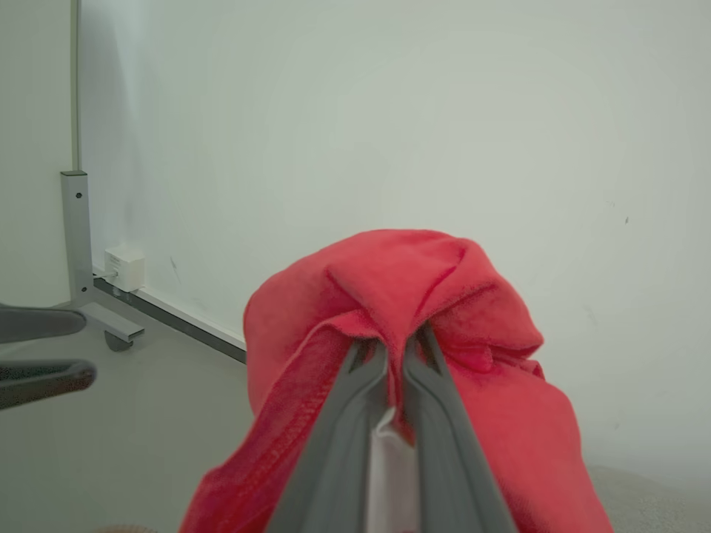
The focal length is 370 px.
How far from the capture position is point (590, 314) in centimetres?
56.3

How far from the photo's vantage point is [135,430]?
27.81 inches

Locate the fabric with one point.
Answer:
(392,345)

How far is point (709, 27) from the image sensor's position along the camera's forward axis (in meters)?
0.42

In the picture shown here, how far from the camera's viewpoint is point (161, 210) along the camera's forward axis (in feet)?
3.06

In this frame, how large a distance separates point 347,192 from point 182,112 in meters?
0.41

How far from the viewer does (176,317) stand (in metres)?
0.99

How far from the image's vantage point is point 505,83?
55.0 cm

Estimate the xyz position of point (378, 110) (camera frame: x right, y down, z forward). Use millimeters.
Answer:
(41, -269, 648)

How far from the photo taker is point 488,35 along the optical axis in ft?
1.79

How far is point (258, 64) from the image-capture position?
2.386 feet

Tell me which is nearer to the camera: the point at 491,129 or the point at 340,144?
the point at 491,129

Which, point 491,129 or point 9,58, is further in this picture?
point 9,58

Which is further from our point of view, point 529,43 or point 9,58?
point 9,58

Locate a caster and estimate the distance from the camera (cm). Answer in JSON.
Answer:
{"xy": [111, 339], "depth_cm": 89.1}

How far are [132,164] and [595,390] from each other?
3.661 ft

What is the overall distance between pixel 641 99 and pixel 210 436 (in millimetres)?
929

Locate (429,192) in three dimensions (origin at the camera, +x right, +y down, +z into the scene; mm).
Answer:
(130, -130, 640)

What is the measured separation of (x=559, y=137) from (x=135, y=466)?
2.909 ft
